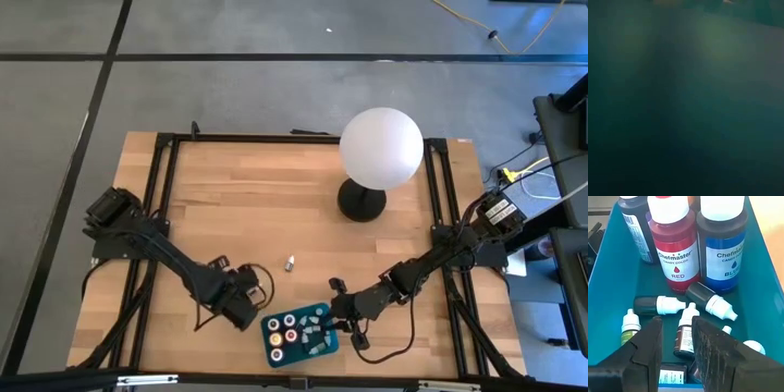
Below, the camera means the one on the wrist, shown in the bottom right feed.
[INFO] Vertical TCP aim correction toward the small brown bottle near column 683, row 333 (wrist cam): down
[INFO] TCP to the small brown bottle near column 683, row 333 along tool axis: 3.9 cm
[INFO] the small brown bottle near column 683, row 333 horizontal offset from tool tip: right: 0.8 cm
